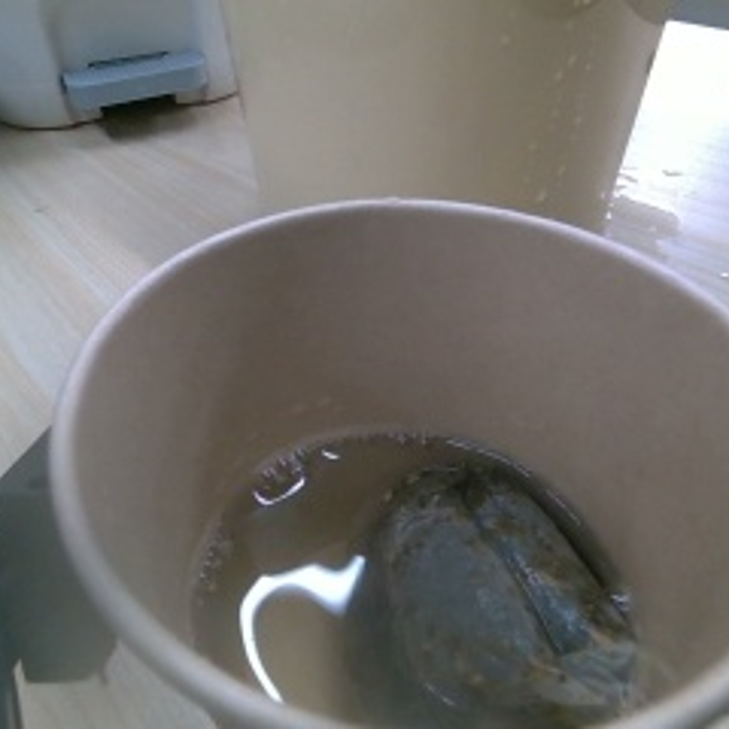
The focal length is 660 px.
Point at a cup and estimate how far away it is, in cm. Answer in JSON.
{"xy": [454, 98], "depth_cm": 17.6}
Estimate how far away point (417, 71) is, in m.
0.173
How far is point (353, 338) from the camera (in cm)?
11.9
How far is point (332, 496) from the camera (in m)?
0.129
